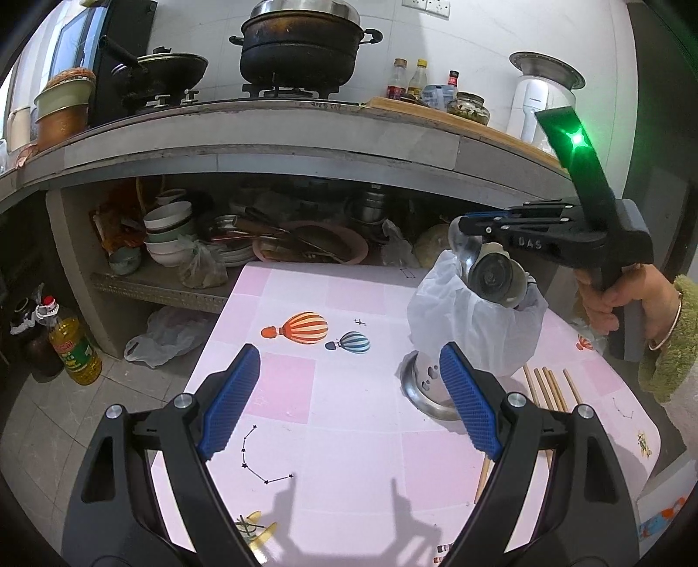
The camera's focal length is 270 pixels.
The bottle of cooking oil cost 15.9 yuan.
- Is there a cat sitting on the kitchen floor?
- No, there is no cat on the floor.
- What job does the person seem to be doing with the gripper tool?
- They seem to be using a handheld gripper to put a metal container into, or take it out of, a white plastic bag.
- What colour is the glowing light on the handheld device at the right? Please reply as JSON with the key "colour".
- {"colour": "green"}
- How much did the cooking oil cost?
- The cooking oil cost 15.9 yuan.
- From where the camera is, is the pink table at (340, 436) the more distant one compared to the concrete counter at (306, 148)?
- No
